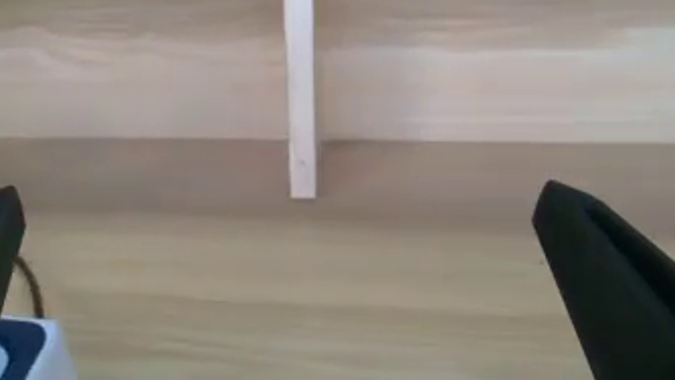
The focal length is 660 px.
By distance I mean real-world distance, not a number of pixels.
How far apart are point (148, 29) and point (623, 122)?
1.200ft

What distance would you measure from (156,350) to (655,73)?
0.390 m

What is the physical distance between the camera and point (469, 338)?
34.2cm

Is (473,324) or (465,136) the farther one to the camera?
(465,136)

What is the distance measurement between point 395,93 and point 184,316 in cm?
25.4

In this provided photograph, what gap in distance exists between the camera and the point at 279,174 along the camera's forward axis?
0.502 metres

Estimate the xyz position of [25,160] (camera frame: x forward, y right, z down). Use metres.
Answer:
(0.536, -0.266, -0.025)

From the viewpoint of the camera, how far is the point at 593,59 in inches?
19.68

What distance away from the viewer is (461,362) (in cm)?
32.7

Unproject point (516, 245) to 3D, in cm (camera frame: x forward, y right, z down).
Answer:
(41.6, 10.5, 3.4)

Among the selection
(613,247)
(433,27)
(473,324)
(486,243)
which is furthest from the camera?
(433,27)

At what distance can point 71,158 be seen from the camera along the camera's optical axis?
21.18 inches

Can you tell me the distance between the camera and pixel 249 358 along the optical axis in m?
0.327

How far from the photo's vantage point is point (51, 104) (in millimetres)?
567

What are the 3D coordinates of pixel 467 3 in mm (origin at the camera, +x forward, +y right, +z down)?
(488, 87, -129)

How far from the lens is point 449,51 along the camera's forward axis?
1.658ft

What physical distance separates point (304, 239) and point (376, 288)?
0.215 feet

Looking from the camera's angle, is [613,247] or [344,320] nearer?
[613,247]

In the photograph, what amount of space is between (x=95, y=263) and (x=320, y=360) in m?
0.166

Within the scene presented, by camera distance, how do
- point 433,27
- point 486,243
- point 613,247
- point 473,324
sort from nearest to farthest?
1. point 613,247
2. point 473,324
3. point 486,243
4. point 433,27

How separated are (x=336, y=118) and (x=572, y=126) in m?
0.175

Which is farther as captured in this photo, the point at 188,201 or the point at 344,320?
the point at 188,201

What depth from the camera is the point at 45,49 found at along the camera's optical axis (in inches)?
21.39
